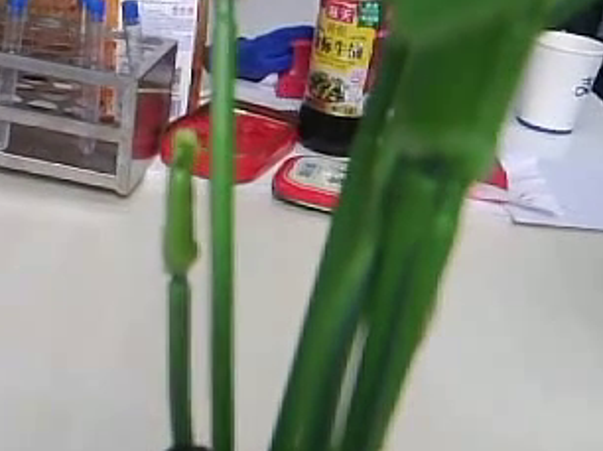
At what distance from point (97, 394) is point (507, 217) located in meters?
0.41

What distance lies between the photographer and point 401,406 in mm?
517

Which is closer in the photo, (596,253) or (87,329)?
(87,329)

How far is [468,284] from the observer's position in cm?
66.3

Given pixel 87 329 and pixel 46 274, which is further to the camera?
pixel 46 274

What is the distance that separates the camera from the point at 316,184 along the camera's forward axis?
29.15 inches

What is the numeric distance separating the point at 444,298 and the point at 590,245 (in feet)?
0.57

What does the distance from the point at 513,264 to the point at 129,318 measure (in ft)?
0.95

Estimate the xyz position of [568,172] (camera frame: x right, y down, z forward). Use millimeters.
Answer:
(238, -47, 893)

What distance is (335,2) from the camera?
0.78 metres

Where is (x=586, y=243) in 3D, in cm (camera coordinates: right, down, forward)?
(21.5, 1.4, 75.5)

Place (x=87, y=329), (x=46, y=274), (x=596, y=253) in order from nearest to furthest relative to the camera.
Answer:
(x=87, y=329), (x=46, y=274), (x=596, y=253)

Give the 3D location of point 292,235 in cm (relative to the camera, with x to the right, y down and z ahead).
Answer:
(-0.6, 0.7, 69.0)

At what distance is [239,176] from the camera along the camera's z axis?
2.470 ft

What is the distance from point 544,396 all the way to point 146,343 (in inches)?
8.79

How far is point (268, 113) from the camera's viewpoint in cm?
85.3

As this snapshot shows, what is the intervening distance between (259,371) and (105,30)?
13.99 inches

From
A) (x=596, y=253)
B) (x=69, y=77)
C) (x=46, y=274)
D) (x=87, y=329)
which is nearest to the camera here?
(x=87, y=329)

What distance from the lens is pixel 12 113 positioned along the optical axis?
2.229 ft

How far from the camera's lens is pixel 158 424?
469 millimetres

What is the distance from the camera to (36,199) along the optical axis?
67.7 centimetres

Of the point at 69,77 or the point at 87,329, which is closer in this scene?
the point at 87,329

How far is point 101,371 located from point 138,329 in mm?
47
